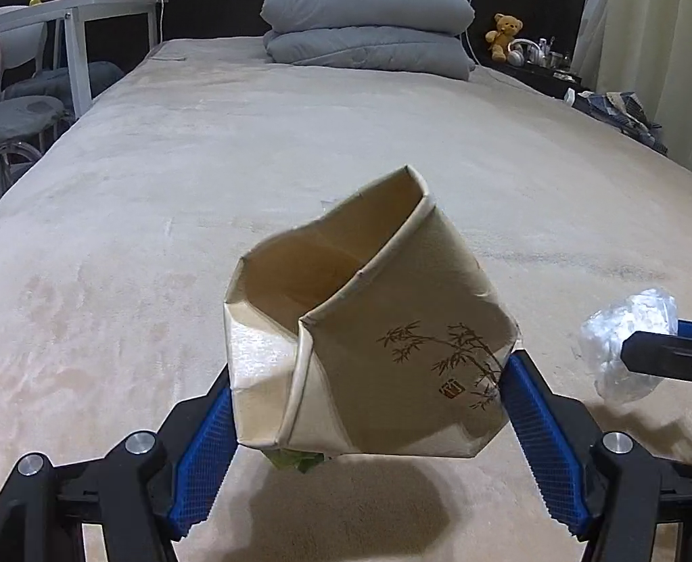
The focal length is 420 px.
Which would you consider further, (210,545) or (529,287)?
(529,287)

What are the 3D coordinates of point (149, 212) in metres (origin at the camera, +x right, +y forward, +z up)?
(-0.176, 0.339, 0.058)

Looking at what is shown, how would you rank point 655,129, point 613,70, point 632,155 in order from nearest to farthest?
point 632,155
point 655,129
point 613,70

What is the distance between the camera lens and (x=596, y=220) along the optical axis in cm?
43.1

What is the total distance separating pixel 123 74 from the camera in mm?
1458

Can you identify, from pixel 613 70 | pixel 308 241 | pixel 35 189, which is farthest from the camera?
pixel 613 70

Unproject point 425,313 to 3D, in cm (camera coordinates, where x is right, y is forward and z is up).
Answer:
(1.8, 9.4, -0.7)

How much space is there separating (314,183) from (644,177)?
2.210 ft

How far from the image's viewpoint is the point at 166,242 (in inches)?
12.08

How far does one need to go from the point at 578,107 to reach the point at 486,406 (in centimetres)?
171.0

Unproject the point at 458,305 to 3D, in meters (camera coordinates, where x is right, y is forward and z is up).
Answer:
(0.026, 0.095, -0.006)

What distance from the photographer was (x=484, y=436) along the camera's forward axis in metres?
0.118

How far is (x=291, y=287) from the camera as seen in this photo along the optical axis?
0.357 ft

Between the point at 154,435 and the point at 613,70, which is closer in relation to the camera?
the point at 154,435

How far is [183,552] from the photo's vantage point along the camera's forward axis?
14.1 cm

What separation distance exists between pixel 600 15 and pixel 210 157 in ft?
7.392

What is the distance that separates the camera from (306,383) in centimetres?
9.2

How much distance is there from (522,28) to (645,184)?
165.0 cm

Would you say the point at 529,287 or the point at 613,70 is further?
the point at 613,70

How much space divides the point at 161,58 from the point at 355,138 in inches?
37.52

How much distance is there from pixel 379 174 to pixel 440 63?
94.8 centimetres

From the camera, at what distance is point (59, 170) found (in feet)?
1.339

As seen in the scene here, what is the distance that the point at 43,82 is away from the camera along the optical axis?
1.120 meters
